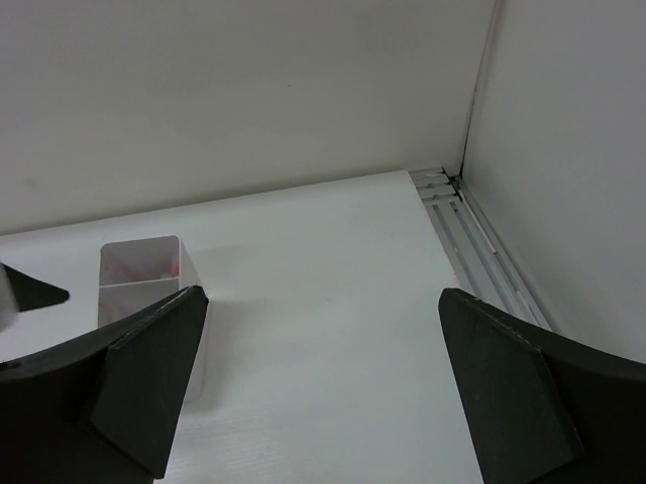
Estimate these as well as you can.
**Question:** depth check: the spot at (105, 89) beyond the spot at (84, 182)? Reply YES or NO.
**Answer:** NO

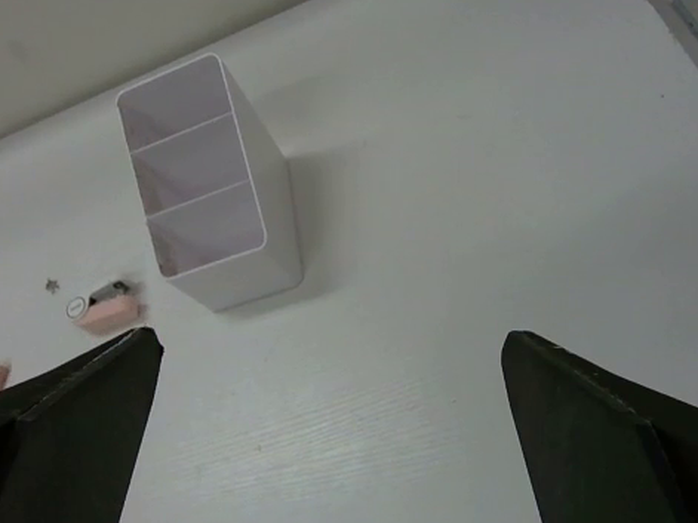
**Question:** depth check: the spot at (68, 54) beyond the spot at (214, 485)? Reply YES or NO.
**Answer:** YES

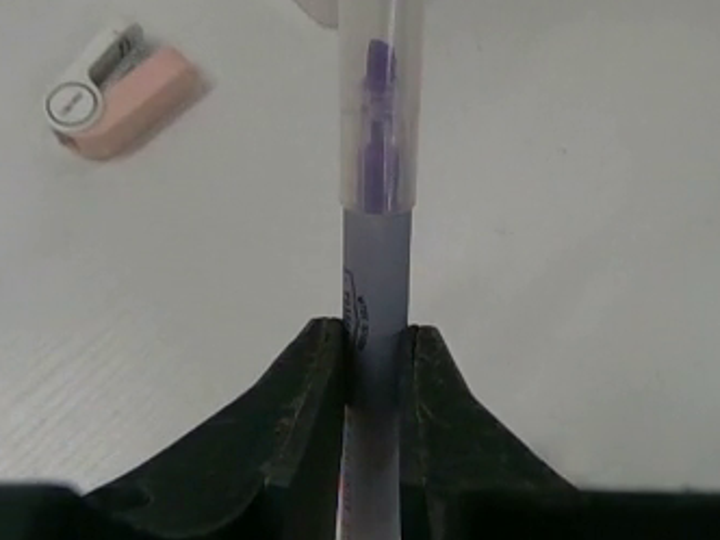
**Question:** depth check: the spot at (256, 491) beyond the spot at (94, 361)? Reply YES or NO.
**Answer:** NO

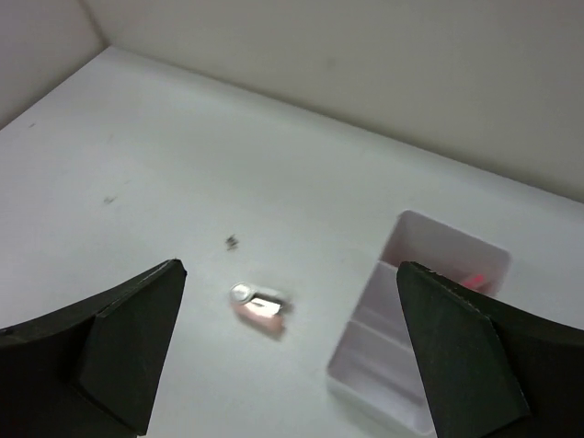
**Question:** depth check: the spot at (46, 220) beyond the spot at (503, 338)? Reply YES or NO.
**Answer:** YES

